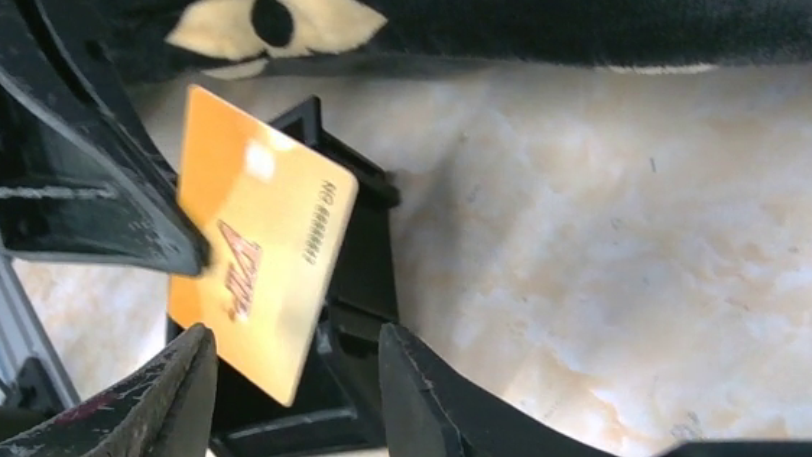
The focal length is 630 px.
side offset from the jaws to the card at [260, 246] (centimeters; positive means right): -1.1
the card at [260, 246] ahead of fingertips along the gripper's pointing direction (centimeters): 3.0
